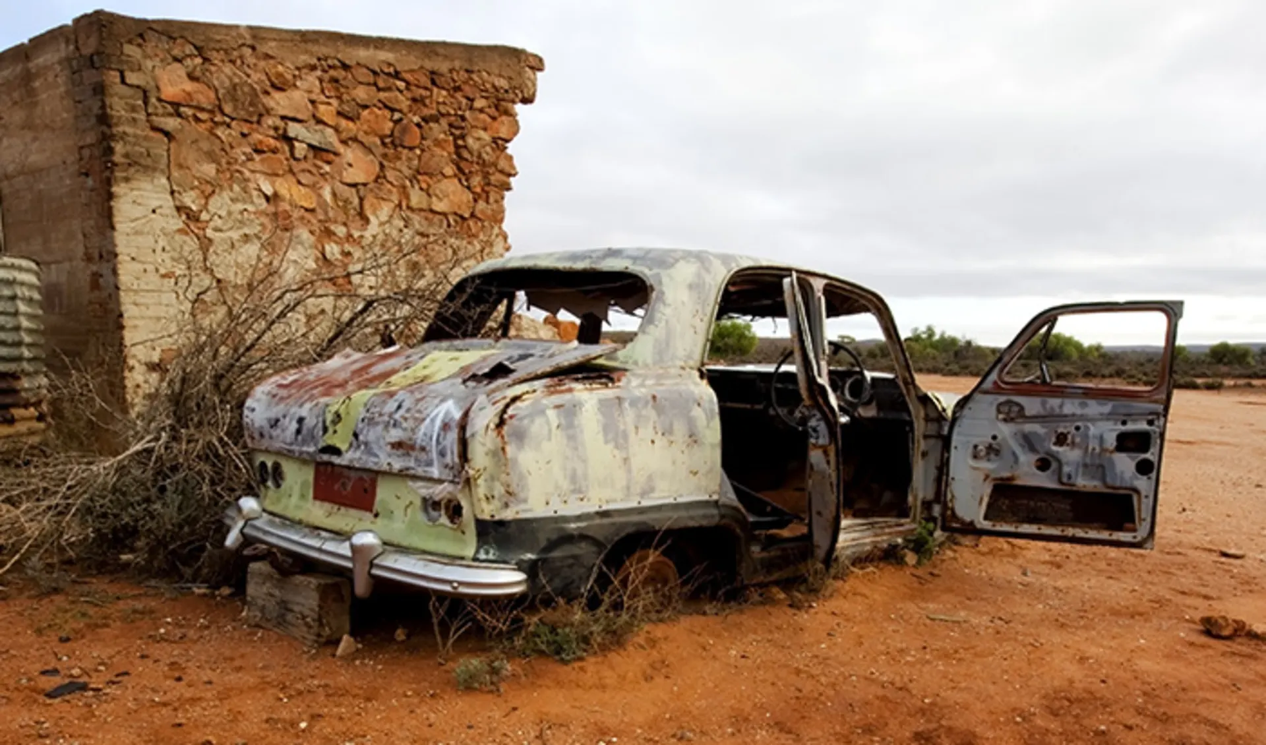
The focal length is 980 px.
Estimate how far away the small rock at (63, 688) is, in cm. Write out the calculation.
Opposite edges: (44, 694), (88, 683)
Actual size: about 16.2 cm
Size in the image = sqrt((88 - 44)^2 + (694 - 683)^2) = 45 px
Depth = focal length * actual size / size in the image = 980 * 16.2 / 45 = 352.8 cm
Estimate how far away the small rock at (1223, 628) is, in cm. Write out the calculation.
Opposite edges: (1200, 626), (1248, 626)
Actual size: about 21.3 cm
Size in the image = 1248 - 1200 = 48 px
Depth = focal length * actual size / size in the image = 980 * 21.3 / 48 = 434.9 cm
